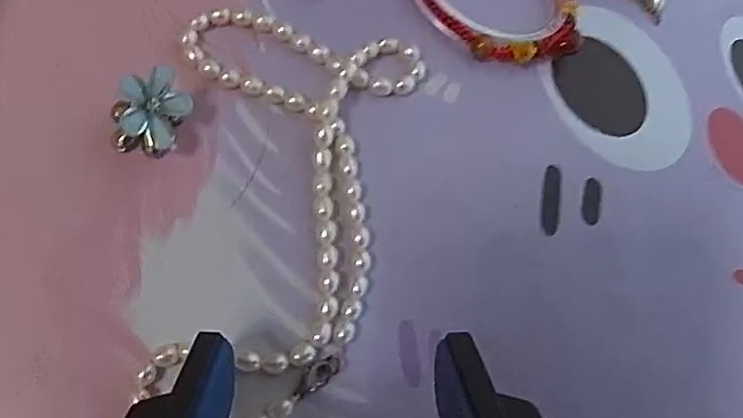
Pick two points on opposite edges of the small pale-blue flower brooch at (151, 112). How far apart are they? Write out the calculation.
Actual size ≈ 2.2 cm
Edges: (146, 154), (157, 67)
Size in the image = √((157 − 146)² + (154 − 67)²) = 88 px
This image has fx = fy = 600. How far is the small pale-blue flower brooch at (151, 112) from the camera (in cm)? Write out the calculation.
Distance = focal length × actual size ÷ size in the image = 600 × 2.2 ÷ 88 = 15.0 cm
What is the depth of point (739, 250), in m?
0.174
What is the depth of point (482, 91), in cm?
17.8
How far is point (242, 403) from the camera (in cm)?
13.1
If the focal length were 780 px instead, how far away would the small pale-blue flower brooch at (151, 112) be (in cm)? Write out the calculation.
Distance = focal length × actual size ÷ size in the image = 780 × 2.2 ÷ 88 = 19.5 cm
